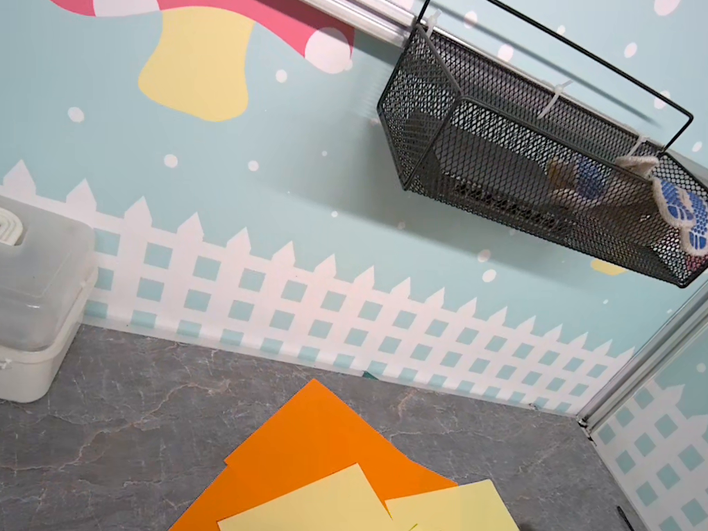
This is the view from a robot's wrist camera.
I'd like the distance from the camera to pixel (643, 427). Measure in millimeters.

853 mm

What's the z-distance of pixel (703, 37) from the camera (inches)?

23.0 in

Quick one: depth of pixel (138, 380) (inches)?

20.9 in

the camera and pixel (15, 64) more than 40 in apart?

no

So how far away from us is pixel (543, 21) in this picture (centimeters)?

53.4 cm

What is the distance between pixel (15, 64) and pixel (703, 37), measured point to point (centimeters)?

74.9 cm

